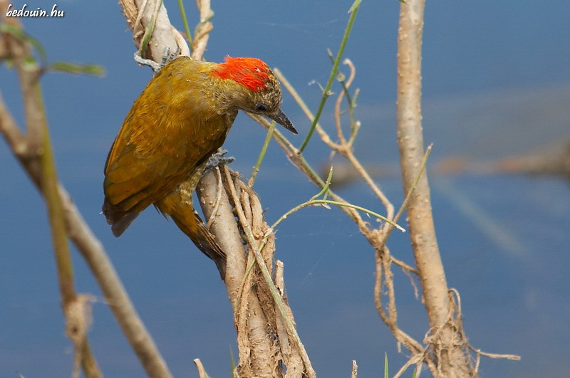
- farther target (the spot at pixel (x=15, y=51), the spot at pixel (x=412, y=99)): The spot at pixel (x=412, y=99)
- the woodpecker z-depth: 41.0 cm
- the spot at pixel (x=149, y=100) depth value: 41.6 cm
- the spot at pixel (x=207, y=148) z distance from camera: 41.1 cm
